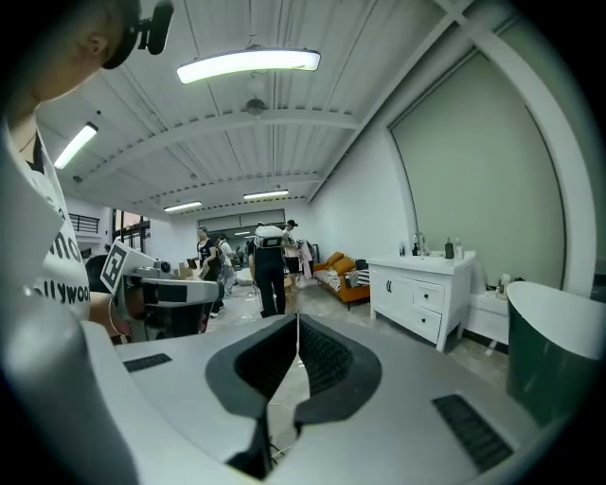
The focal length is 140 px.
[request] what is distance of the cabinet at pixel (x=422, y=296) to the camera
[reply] The camera is 3.0 ft from the cabinet at pixel (x=422, y=296).
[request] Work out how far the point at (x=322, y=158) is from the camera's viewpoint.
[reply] I'd estimate 9.5 ft.
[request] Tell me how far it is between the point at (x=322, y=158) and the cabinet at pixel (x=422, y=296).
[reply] The distance is about 10.1 ft.
